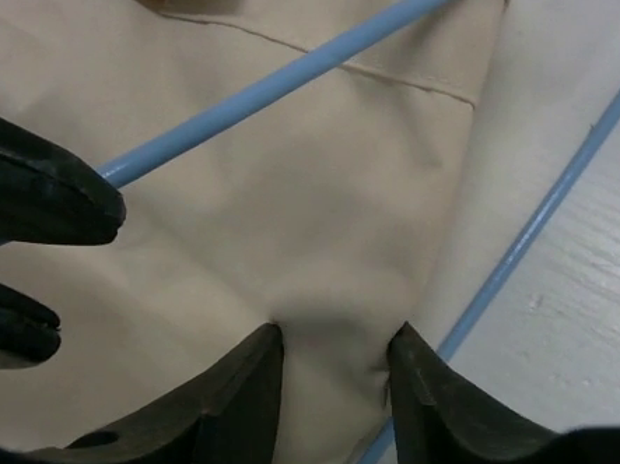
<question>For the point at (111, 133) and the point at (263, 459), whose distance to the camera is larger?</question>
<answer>The point at (111, 133).</answer>
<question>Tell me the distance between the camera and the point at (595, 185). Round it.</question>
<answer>Roughly 15 cm.</answer>
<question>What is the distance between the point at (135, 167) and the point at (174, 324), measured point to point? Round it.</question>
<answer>Roughly 6 cm.</answer>
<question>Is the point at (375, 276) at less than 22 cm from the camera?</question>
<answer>Yes.</answer>
